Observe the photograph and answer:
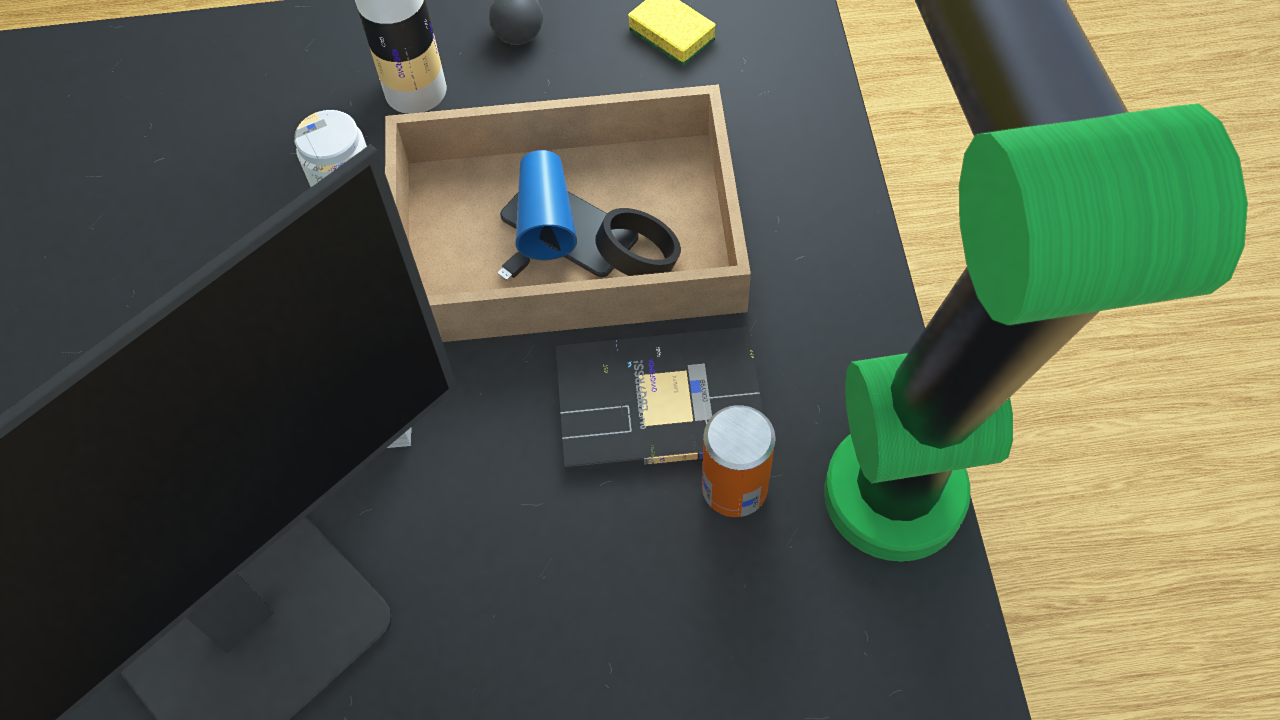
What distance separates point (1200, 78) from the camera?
232.1 cm

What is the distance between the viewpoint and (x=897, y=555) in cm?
117.0

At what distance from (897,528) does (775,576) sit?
0.412 feet

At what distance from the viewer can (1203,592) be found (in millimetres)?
1831

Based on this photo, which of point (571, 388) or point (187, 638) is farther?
point (571, 388)

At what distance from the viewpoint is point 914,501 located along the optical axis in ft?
3.703

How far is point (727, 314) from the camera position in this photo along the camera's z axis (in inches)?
52.39

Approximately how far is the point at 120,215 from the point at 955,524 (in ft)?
3.264

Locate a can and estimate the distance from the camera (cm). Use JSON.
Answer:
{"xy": [737, 460], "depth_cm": 111.1}

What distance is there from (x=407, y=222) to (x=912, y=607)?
2.271 feet

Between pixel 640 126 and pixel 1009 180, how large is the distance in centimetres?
83.7

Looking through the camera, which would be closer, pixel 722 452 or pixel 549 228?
pixel 722 452

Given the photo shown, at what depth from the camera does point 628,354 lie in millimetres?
1294

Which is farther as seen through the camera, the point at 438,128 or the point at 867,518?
the point at 438,128

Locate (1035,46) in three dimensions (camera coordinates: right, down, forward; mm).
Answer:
(225, -179, 696)

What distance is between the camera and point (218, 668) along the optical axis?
45.10 inches

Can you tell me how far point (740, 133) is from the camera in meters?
1.454

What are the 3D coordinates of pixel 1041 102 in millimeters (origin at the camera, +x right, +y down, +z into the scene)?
(221, -142, 675)
